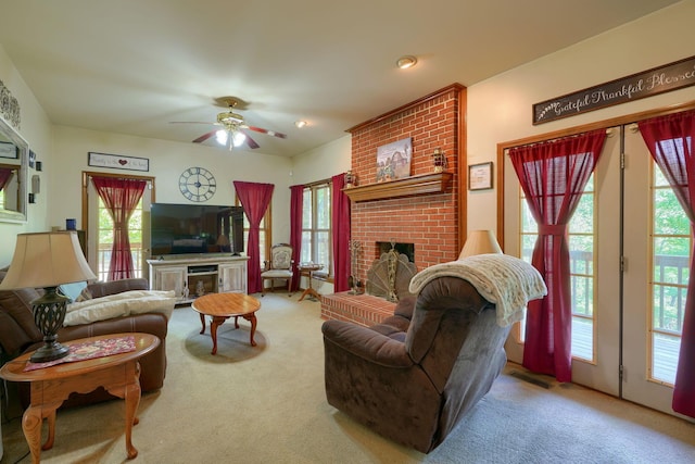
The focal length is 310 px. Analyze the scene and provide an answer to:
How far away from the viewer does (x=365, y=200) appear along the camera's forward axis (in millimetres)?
4277

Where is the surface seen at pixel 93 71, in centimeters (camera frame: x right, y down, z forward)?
(-239, -151, 289)

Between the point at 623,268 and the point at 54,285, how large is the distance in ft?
11.8

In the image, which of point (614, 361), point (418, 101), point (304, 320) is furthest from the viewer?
point (304, 320)

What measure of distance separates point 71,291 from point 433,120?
3.88 meters

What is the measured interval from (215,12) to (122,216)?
155 inches

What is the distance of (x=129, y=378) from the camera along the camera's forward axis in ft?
5.65

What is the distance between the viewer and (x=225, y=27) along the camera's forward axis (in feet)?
7.45

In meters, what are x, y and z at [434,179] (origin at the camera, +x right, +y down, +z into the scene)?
(0.92, -0.55, 3.24)

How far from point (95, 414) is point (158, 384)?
1.24 ft

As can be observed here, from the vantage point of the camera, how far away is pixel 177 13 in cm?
210

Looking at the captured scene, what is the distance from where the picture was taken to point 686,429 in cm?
192

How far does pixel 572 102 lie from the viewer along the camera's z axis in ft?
8.09

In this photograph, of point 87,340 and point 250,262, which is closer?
point 87,340

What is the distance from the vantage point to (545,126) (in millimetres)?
2625

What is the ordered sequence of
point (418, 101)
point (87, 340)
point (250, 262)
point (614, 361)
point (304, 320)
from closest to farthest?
point (87, 340), point (614, 361), point (418, 101), point (304, 320), point (250, 262)

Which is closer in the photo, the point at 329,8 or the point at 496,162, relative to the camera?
the point at 329,8

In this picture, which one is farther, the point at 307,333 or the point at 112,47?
the point at 307,333

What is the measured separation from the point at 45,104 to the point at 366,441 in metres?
5.01

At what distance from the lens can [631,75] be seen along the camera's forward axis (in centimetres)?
219

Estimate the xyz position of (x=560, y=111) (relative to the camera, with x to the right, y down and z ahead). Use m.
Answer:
(1.76, -0.99, 2.52)

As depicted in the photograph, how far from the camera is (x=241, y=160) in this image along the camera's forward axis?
5793 millimetres

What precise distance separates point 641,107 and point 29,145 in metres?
5.56
